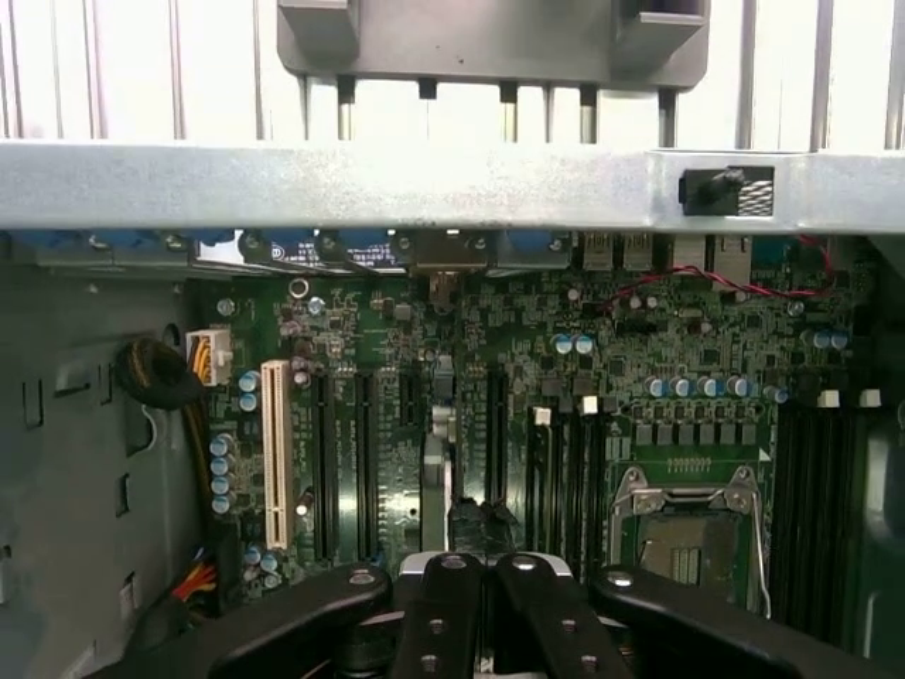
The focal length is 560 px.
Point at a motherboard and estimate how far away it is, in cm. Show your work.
Location: (586, 413)
Opposite edges: (210, 465), (777, 423)
Size in pixels = √((777 - 210)² + (465 - 423)²) = 569 px
Real size ≈ 27.3 cm
Distance = focal length · real size / size in pixels = 560 · 27.3 / 569 = 26.9 cm
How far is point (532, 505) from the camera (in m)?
0.268
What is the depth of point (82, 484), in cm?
18.0
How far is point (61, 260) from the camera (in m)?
0.148
